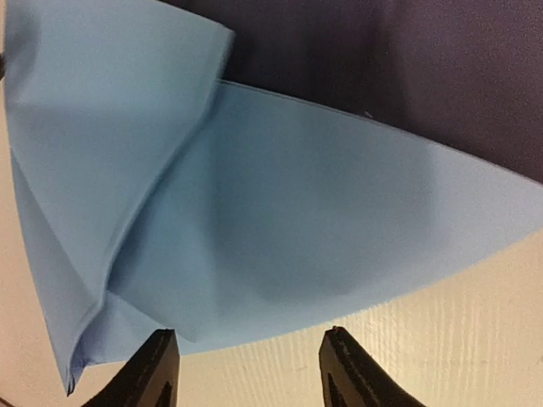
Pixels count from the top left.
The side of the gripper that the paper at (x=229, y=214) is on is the left.
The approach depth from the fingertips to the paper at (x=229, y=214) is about 3.5 in.
